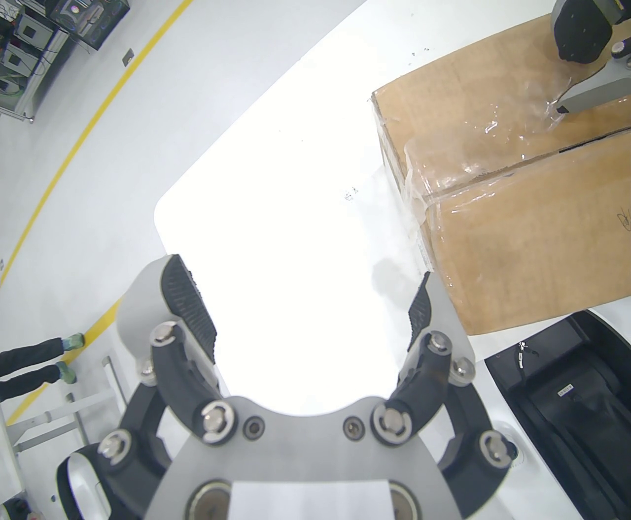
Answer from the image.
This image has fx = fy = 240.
Q1. Given the point at [268, 391] and the point at [393, 239], return the one closer to the camera.
A1. The nearer one is the point at [393, 239].

Q2. Please compute the straight-line distance between the point at [348, 128] and the point at [396, 54]. Report lengths in cm.
A2. Straight line: 14.2 cm.

Q3. How much distance separates the camera from the point at [506, 82]? Report lengths in cm.
A3. Estimated at 18.0 cm.

Q4. Give the depth of the point at [493, 90] relative to the camera. Report lengths in cm.
A4. 18.3 cm or so.

